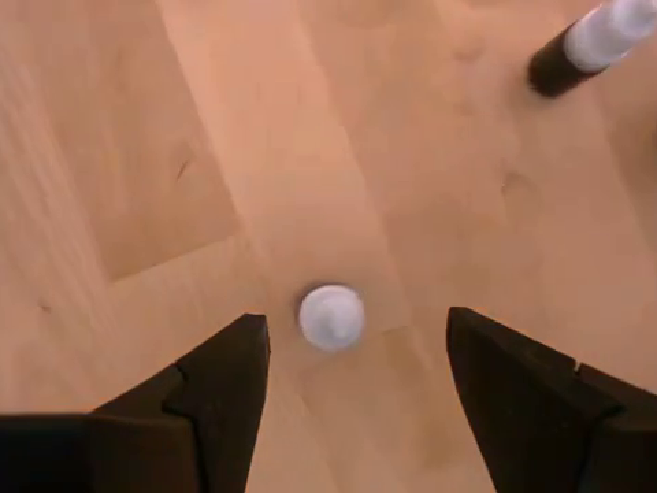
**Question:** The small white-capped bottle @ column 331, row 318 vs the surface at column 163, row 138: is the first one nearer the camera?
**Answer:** Yes.

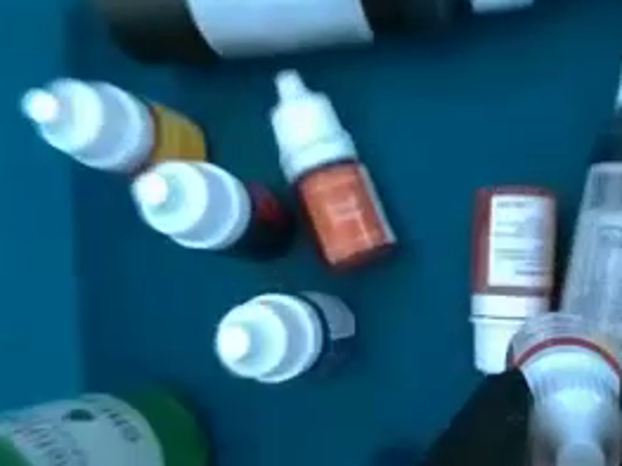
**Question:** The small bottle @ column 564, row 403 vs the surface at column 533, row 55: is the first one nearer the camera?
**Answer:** Yes.

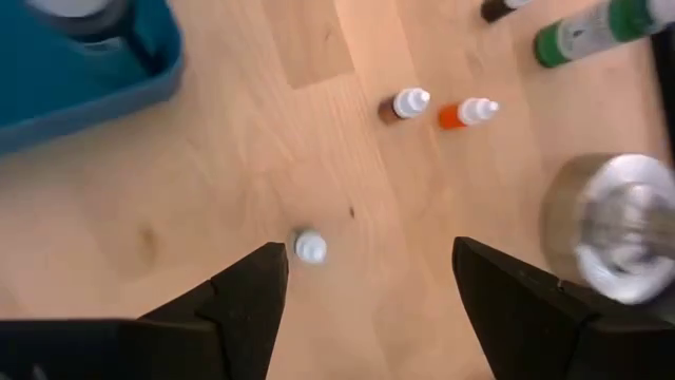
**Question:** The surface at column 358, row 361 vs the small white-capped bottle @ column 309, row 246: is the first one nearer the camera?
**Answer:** No.

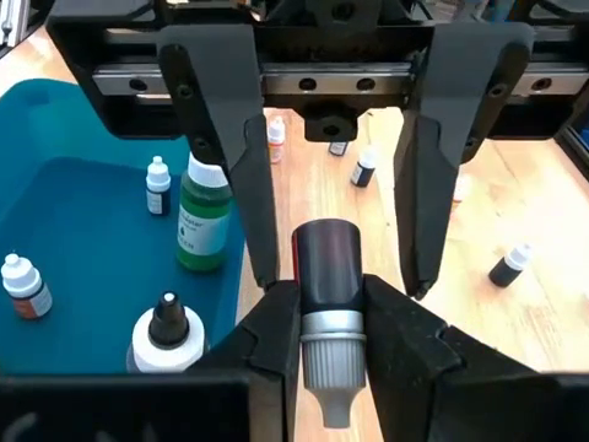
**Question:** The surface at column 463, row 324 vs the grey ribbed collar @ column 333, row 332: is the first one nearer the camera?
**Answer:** No.

